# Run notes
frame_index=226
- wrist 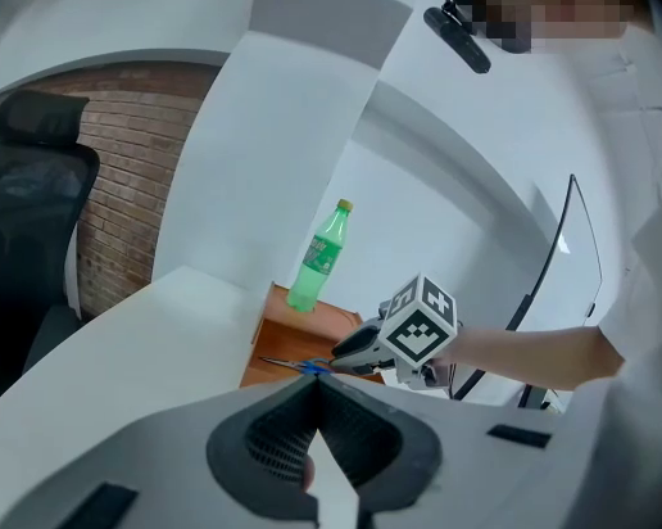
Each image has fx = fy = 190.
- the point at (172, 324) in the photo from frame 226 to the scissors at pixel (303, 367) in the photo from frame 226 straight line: 24.5 cm
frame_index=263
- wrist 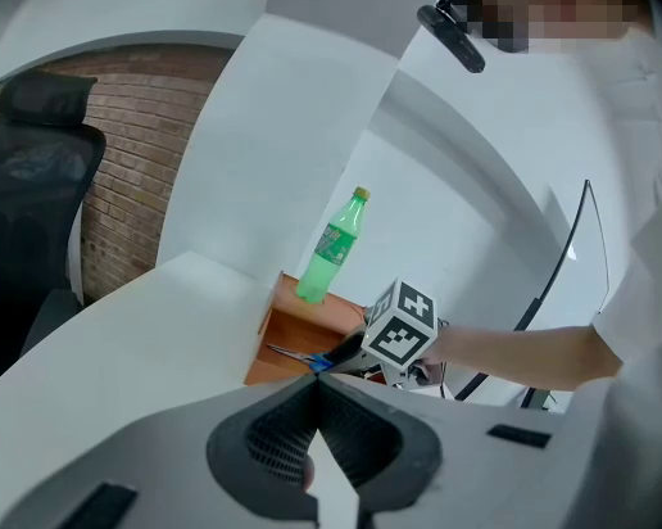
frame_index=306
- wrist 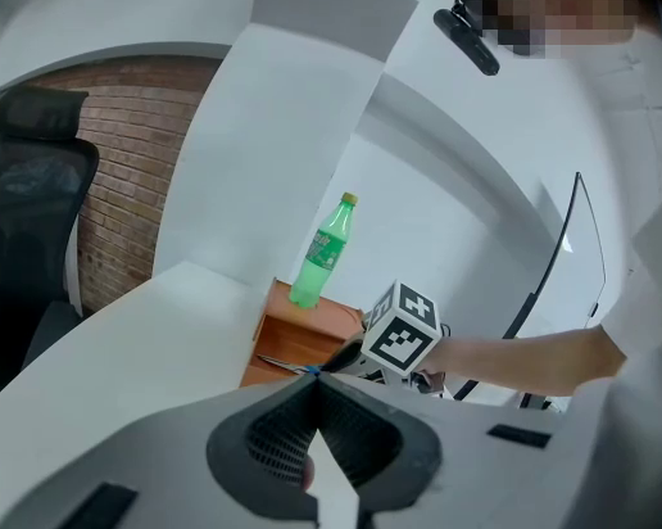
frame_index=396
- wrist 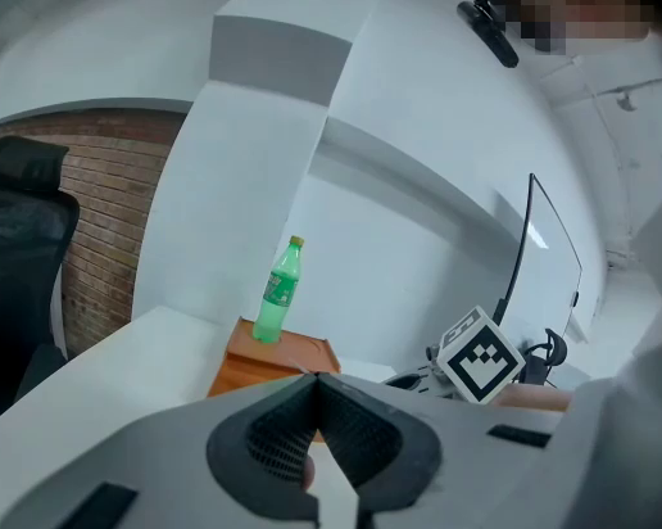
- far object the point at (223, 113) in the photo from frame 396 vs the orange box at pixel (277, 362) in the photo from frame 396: the point at (223, 113) in the photo from frame 396
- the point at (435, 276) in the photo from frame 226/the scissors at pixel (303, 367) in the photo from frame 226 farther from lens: the point at (435, 276) in the photo from frame 226
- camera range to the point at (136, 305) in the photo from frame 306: 23.1 cm
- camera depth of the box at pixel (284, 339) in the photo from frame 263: 32.9 cm
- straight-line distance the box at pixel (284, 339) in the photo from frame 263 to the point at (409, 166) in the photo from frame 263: 67.5 cm
